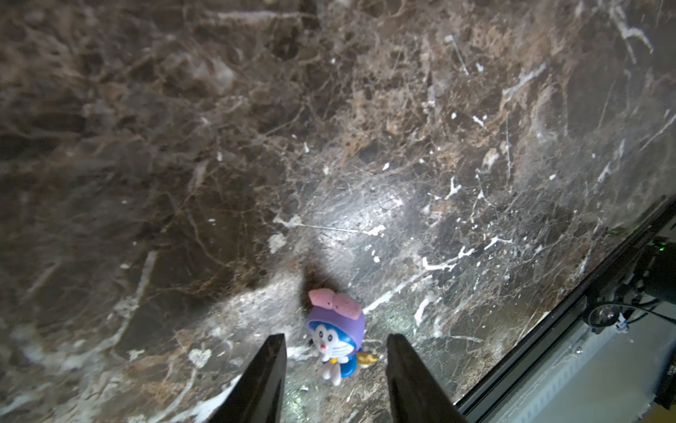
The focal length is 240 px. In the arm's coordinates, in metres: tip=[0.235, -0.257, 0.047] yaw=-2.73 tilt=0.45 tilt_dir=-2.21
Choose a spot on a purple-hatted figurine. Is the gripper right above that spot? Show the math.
Purple-hatted figurine: pixel (336, 320)
Where the gripper would land: (316, 307)
Error right in the picture ≈ 0.007 m
Error up in the picture ≈ -0.004 m
Picture right, in the arm's axes = (cos(yaw), sin(yaw)) = (cos(-2.73), sin(-2.73)) = (-0.916, -0.400)
Picture up, in the arm's axes = (-sin(yaw), cos(yaw)) = (0.400, -0.916)
Move = error right · picture right + error up · picture up = 0.007 · (-0.916, -0.400) + (-0.004) · (0.400, -0.916) = (-0.008, 0.001) m
Goal = tip + move = (0.235, -0.257) + (-0.008, 0.001) = (0.227, -0.256) m
Distance to move = √((-0.008)² + 0.001²) = 0.008 m
Lined up (within 0.02 m)? 0.008 < 0.02, so yes
